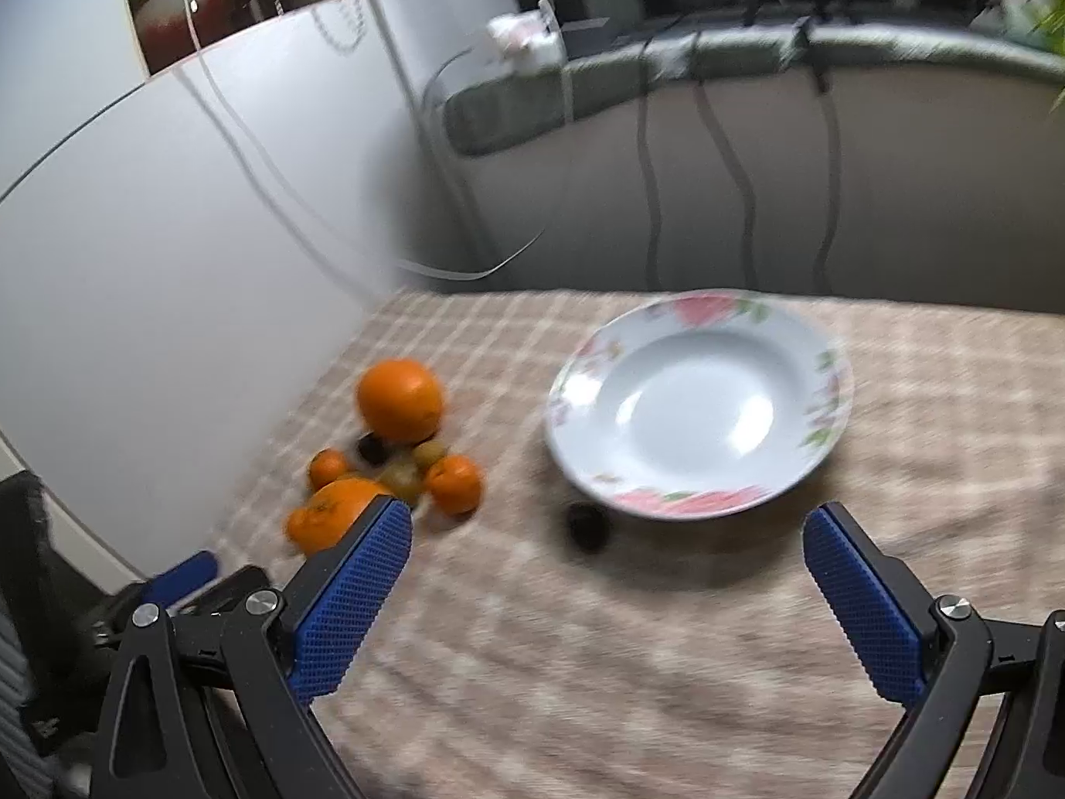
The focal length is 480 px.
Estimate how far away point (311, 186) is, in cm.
43.2
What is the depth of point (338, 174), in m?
0.46
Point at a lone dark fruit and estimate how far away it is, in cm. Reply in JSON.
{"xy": [587, 525], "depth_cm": 24.8}
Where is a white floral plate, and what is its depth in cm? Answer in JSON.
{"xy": [700, 412], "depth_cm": 29.4}
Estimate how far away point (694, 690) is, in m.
0.17
